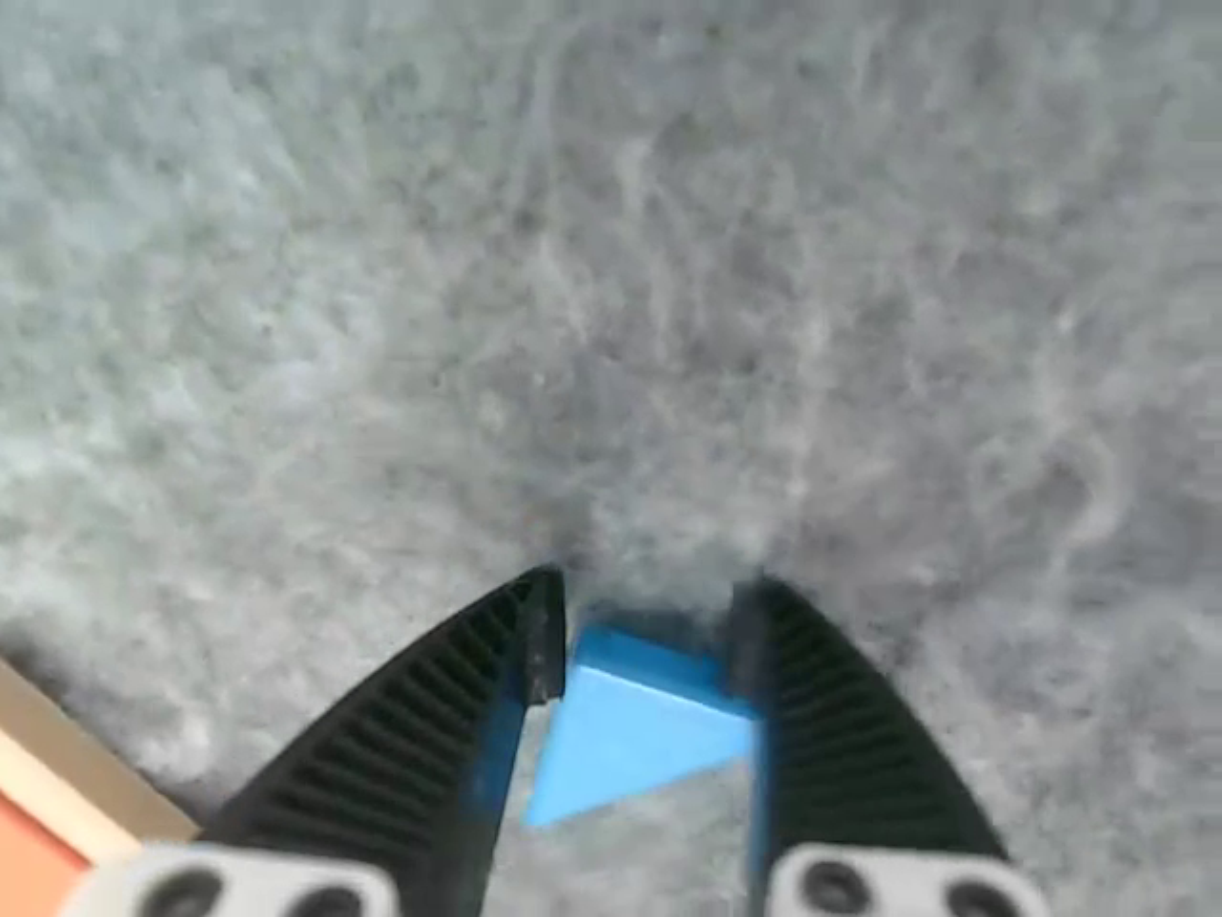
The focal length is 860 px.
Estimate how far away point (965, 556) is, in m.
0.11
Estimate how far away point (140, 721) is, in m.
0.13
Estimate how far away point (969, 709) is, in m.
0.12
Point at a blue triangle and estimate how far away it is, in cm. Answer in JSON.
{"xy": [631, 734], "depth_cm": 12.0}
